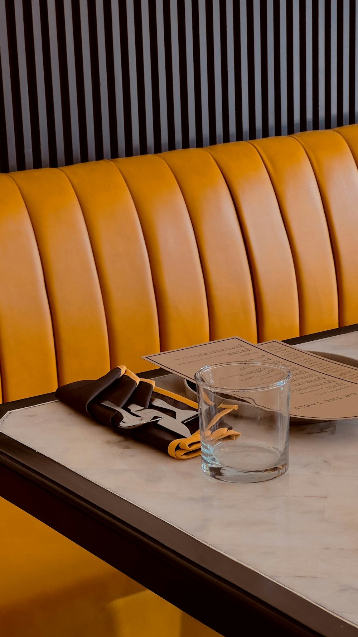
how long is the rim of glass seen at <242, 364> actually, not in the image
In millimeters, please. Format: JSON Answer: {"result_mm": 85}
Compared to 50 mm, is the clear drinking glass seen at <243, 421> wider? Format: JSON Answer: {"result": true}
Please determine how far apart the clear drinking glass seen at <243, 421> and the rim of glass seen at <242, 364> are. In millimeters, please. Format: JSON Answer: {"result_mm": 80}
